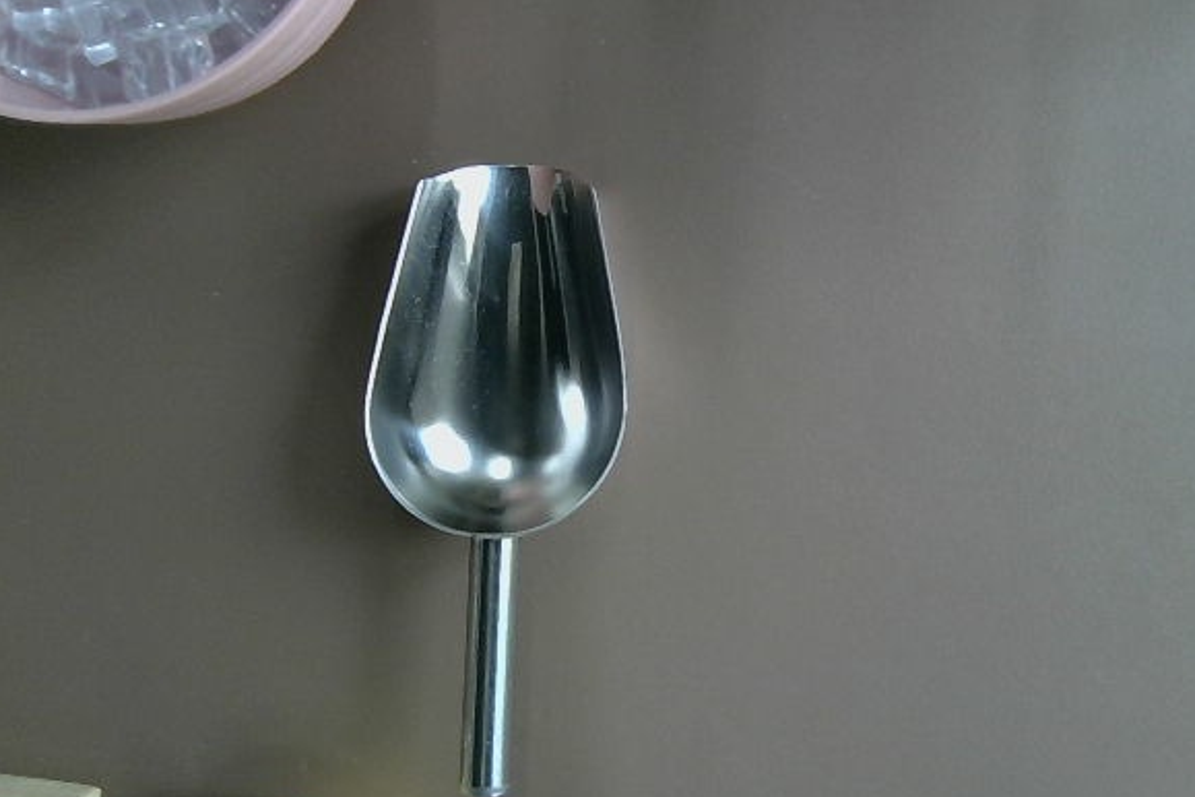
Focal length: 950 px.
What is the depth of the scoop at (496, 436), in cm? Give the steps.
Actual size ≈ 23.9 cm
Endpoints: (496, 166), (496, 795)
Size in the image = 795 - 166 = 629 px
Depth = focal length * actual size / size in the image = 950 * 23.9 / 629 = 36.1 cm
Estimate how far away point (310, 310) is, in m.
0.395
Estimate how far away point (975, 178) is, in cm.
38.1
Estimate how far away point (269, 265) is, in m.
0.395
